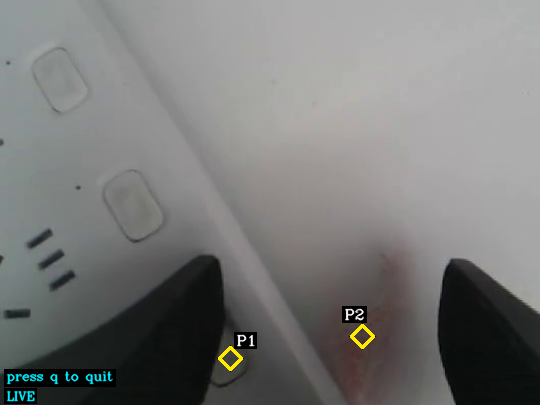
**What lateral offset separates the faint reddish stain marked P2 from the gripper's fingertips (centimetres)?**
right 1

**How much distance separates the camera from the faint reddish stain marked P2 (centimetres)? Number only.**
14

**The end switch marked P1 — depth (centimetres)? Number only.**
12

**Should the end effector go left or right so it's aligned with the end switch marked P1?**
left

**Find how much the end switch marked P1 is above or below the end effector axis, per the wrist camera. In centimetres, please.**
down 1

